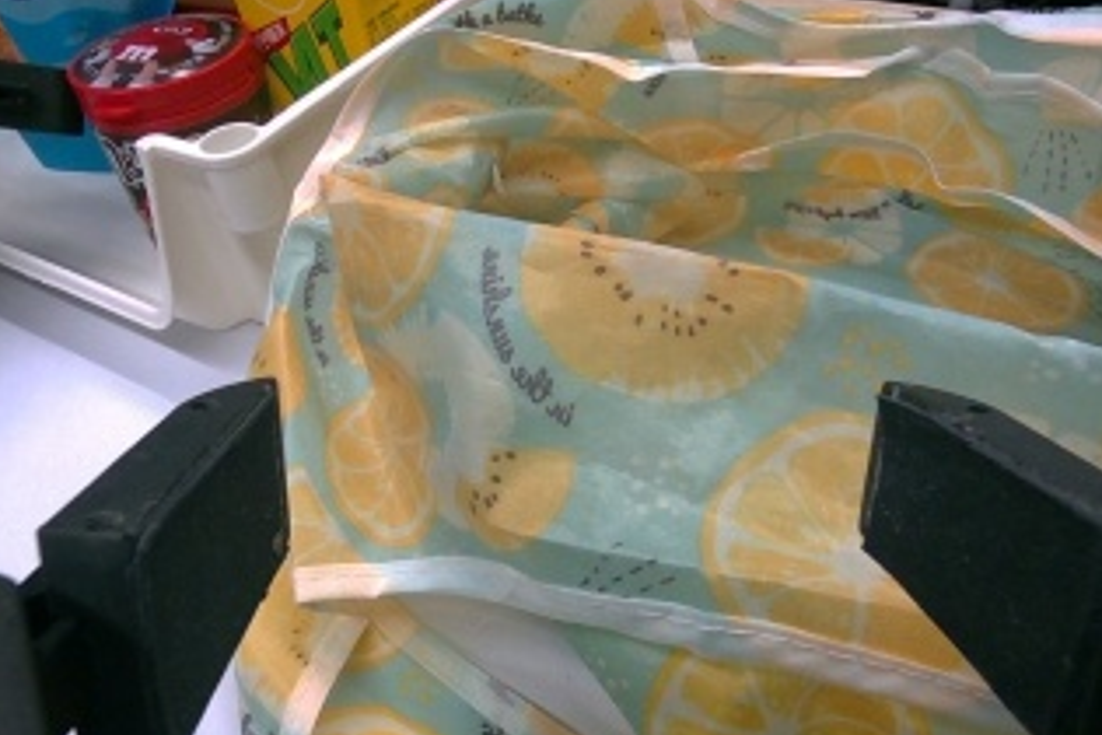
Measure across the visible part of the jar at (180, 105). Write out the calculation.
Actual size ~ 6.2 cm
Endpoints: (101, 145), (261, 65)
Size in the image = sqrt((261 - 101)**2 + (145 - 65)**2) = 179 px
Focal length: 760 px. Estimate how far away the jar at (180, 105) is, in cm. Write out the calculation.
Depth = focal length * actual size / size in the image = 760 * 6.2 / 179 = 26.3 cm
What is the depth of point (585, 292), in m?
0.135
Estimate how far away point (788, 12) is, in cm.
21.0
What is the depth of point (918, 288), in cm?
25.1
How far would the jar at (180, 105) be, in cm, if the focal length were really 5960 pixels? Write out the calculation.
Depth = focal length * actual size / size in the image = 5960 * 6.2 / 179 = 206.4 cm
